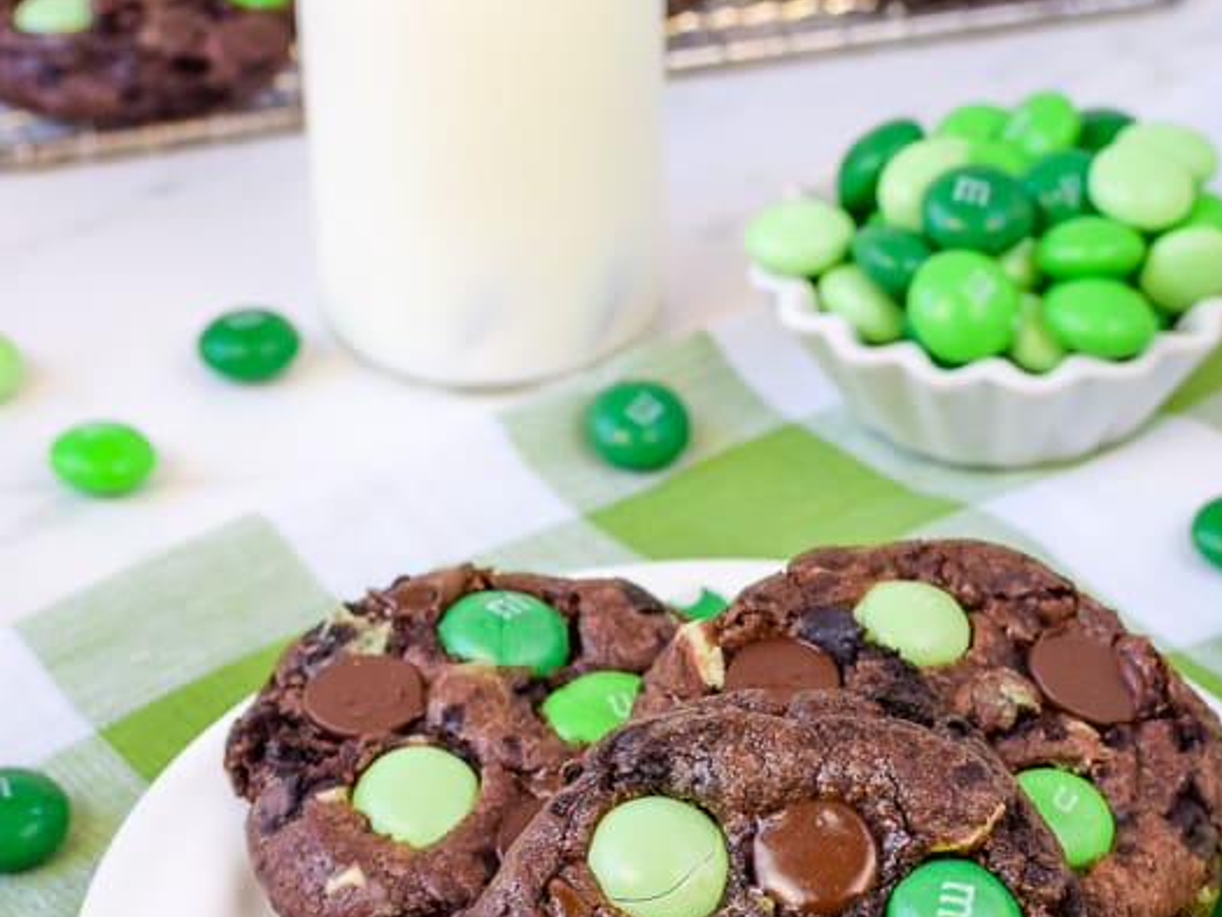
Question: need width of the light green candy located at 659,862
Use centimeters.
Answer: 1.3 centimeters

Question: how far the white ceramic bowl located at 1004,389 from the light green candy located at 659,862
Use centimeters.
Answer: 14.3 centimeters

